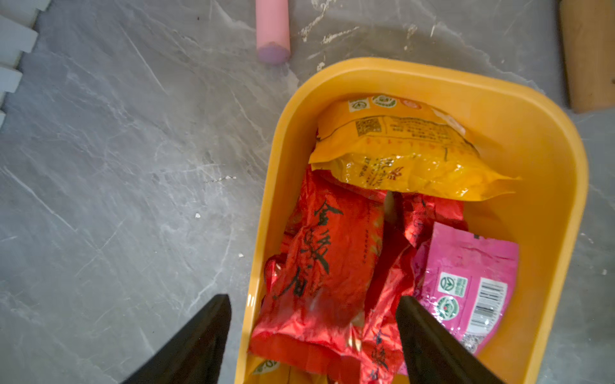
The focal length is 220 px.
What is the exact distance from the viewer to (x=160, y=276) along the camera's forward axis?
198mm

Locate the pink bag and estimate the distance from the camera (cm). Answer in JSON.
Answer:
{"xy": [466, 282], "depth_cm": 13.1}

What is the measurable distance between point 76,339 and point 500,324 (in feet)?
1.174

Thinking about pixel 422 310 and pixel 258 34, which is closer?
pixel 422 310

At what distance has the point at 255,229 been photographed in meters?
0.189

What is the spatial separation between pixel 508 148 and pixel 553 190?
1.27 inches

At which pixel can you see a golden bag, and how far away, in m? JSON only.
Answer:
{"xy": [398, 149], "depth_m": 0.109}

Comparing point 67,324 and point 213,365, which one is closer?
point 213,365

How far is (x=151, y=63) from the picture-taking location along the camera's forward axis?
183 millimetres

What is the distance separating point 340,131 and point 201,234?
0.151 metres

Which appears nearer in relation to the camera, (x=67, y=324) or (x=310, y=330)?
(x=310, y=330)

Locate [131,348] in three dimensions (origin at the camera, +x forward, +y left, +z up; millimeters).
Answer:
(205, 170, -146)

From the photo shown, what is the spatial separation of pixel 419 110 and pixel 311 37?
0.107m

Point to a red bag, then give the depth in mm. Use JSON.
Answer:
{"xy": [319, 266], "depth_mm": 103}

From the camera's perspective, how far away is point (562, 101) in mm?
168

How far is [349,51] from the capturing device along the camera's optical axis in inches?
6.85

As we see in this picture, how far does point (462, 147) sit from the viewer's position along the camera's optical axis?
0.114 meters

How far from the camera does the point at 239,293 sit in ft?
0.638

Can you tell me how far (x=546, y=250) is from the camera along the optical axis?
11.8 centimetres

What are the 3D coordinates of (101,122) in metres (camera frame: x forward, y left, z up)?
(0.189, 0.184, 0.053)
